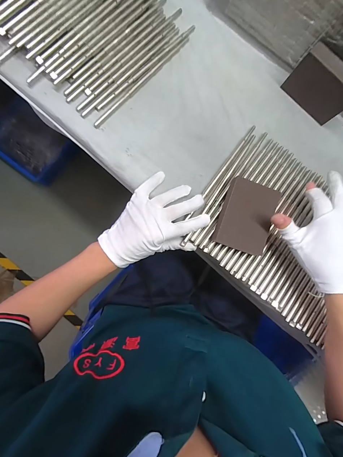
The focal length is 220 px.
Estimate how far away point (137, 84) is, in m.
0.339
